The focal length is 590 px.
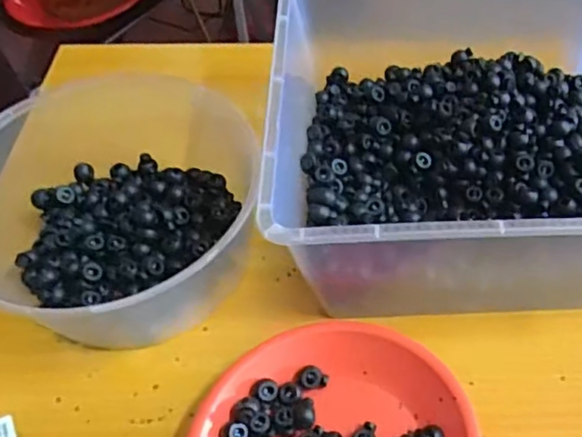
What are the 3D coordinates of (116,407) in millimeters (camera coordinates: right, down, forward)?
(-125, 141, 463)

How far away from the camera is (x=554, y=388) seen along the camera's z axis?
419 mm

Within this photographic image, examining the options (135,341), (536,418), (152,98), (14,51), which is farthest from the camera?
(14,51)

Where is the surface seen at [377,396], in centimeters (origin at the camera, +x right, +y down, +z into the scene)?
(6.5, 13.5, 43.6)

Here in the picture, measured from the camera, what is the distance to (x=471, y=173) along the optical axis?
47.9 cm

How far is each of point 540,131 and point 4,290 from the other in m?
0.473

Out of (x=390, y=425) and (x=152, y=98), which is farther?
(x=152, y=98)

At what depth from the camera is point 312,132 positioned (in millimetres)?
524

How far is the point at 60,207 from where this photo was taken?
55.5 centimetres

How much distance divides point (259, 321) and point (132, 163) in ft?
0.650

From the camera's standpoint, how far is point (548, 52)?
75.0 cm

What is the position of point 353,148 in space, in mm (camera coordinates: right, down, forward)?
(57, -63, 534)

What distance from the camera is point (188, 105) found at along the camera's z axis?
0.619 metres

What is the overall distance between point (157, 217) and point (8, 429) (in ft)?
0.619

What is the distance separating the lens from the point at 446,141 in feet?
1.599

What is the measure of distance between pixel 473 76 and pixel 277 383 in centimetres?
32.1

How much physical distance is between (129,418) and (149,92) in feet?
0.984

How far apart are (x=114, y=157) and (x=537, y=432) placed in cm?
44.0

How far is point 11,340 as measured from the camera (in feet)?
1.651

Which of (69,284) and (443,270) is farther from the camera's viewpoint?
(69,284)

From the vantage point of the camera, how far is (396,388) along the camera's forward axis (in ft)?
1.423

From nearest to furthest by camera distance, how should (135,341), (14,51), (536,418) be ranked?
(536,418) → (135,341) → (14,51)

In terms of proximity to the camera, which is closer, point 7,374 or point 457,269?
point 457,269
